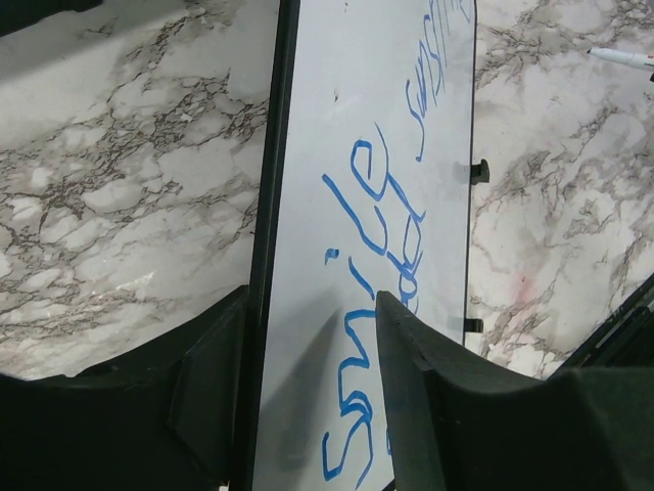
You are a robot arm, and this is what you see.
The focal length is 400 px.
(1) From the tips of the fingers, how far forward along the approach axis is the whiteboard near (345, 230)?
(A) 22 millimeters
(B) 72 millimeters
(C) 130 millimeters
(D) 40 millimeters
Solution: D
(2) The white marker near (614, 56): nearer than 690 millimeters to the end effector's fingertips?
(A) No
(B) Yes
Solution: B
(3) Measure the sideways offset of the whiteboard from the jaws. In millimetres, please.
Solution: right by 14 millimeters
